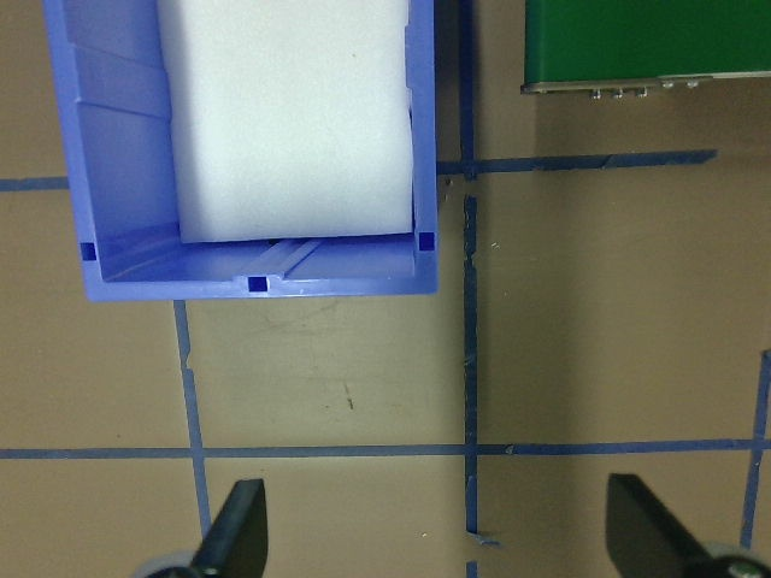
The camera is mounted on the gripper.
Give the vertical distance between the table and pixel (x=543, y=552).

It's 0.0 cm up.

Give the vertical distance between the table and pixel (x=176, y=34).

Its height is 3.2 cm.

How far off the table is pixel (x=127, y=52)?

It's 7.7 cm up.

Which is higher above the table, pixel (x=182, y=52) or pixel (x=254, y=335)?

Pixel (x=182, y=52) is higher.

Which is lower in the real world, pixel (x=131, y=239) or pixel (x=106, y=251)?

It's pixel (x=131, y=239).

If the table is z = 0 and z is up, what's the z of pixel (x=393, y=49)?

It's 3.0 cm up.

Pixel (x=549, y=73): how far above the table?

Its height is 6.9 cm.

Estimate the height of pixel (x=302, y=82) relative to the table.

Its height is 3.1 cm.

